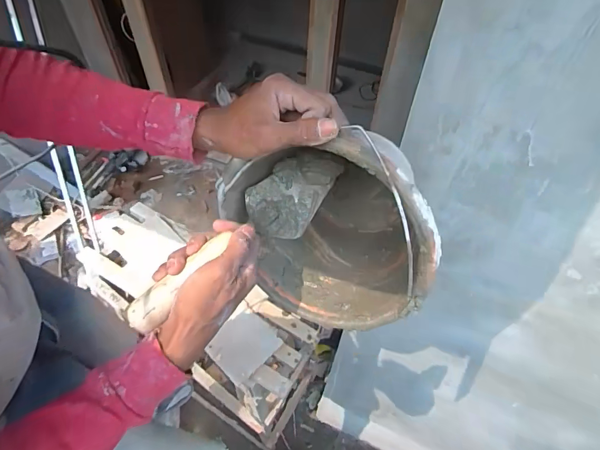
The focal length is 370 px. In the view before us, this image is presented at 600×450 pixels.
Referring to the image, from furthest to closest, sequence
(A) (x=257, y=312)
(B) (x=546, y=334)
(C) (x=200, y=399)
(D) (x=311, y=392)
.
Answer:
(D) (x=311, y=392), (C) (x=200, y=399), (A) (x=257, y=312), (B) (x=546, y=334)

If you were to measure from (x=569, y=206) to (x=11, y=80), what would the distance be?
73.5cm

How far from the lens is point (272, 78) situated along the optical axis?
1.121 feet

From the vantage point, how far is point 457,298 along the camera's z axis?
0.976 m

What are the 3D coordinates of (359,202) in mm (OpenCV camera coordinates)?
(88, -34, 547)

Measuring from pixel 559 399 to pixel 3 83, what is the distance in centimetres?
141.0

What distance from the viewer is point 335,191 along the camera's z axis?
55.7cm

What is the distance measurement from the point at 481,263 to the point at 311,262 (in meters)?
0.445

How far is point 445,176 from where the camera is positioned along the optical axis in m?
0.652

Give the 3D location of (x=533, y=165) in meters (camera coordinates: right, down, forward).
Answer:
(0.357, -0.091, 0.570)

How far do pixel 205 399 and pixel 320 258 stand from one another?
2059 millimetres

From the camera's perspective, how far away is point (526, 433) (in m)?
1.390

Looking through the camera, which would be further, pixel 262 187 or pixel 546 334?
pixel 546 334

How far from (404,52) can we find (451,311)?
6.959ft

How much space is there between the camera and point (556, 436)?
1.266 metres

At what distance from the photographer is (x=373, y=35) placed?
2.622 metres

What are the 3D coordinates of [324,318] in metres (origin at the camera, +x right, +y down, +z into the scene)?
(0.031, 0.118, 0.474)

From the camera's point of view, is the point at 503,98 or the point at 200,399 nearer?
the point at 503,98

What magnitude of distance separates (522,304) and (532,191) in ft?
1.078

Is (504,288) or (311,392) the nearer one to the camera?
(504,288)

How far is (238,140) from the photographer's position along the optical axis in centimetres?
34.5

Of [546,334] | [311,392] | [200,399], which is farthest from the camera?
[311,392]

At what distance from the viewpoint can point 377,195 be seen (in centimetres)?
52.3
